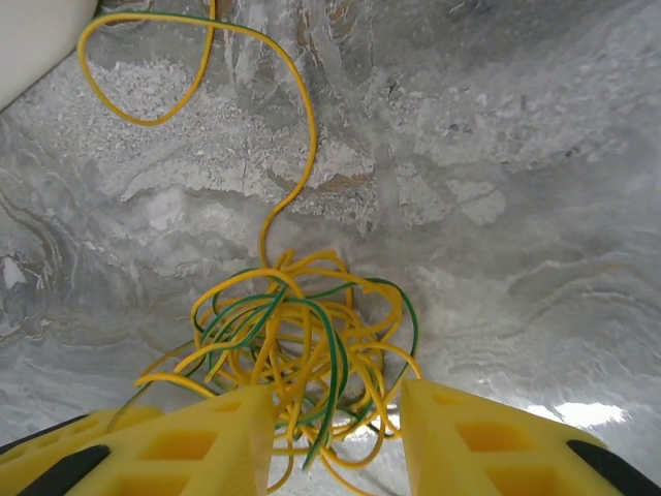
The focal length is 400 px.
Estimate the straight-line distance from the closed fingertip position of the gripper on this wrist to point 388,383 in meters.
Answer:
0.047

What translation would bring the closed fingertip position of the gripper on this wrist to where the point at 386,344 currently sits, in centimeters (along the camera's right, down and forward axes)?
(1.6, -0.5, 3.5)

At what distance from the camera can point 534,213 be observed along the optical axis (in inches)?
4.28

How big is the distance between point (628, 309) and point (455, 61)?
0.080 m

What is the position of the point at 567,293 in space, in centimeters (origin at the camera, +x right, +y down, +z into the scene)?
(6.4, 1.2, 10.8)

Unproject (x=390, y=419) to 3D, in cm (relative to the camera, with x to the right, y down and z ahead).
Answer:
(2.0, 5.8, 13.6)

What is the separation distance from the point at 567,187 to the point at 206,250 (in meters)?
0.127

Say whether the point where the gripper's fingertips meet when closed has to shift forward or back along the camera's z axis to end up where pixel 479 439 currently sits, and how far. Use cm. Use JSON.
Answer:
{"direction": "back", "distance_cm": 2.1}

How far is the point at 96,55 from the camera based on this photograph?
0.174 meters

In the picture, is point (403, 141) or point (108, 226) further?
point (108, 226)

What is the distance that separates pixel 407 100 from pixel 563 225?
0.056m

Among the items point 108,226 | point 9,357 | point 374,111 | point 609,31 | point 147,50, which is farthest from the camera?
point 9,357

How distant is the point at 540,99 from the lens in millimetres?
104

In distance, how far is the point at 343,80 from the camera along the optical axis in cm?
12.7

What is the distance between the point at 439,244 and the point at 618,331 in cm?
5.1

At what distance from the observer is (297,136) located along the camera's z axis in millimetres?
137

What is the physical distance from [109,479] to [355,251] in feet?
0.303

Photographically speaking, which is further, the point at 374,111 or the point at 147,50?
the point at 147,50

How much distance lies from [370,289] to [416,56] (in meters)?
0.071

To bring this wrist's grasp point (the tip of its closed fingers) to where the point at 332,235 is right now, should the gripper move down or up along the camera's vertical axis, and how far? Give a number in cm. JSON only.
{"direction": "up", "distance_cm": 4.0}

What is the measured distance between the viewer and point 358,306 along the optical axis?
13.6cm

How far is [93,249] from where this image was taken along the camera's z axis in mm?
194

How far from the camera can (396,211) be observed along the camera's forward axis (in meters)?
0.126

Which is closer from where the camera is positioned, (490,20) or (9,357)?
(490,20)

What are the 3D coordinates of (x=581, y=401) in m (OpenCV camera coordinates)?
(0.069, 0.042, 0.110)

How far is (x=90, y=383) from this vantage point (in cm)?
21.2

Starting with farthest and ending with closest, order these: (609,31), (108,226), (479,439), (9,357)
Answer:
1. (9,357)
2. (108,226)
3. (609,31)
4. (479,439)
